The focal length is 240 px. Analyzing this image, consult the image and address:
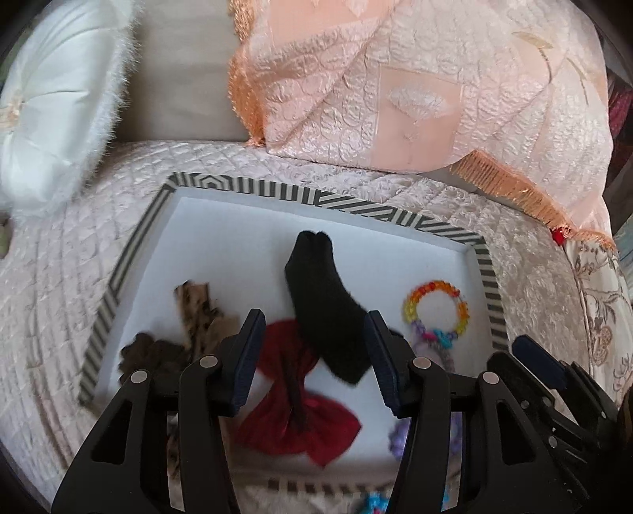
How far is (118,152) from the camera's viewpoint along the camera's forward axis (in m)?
0.28

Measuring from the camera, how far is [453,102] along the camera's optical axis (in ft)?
0.67

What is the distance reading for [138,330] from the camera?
15.6cm

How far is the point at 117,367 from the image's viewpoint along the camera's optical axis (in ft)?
0.44

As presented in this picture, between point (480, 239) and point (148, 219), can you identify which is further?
point (480, 239)

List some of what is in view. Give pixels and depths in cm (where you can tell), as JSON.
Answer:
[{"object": "peach fringed throw", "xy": [396, 87], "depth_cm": 21.7}, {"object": "rainbow bead bracelet", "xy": [435, 312]}, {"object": "red bow", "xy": [301, 415], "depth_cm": 13.2}, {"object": "white round cushion", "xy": [55, 99]}, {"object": "brown flower clip", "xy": [146, 352], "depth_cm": 12.8}, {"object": "leopard-print bow", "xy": [198, 305], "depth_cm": 14.6}]

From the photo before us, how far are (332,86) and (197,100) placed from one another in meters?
0.20

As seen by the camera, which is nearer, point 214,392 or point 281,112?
point 214,392

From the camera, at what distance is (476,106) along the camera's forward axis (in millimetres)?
194

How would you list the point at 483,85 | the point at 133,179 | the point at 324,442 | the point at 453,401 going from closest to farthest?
the point at 453,401
the point at 324,442
the point at 483,85
the point at 133,179

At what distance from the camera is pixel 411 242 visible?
23.5cm

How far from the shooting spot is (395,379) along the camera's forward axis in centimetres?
7.1

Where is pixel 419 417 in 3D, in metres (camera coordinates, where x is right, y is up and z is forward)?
(0.029, -0.043, 0.052)

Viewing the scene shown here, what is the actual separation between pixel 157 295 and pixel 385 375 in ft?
0.60

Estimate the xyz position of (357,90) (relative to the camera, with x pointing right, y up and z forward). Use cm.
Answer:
(5.2, 19.8, 23.3)

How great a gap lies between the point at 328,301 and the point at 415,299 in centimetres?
9.7

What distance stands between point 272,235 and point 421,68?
250mm

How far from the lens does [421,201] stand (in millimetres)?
284
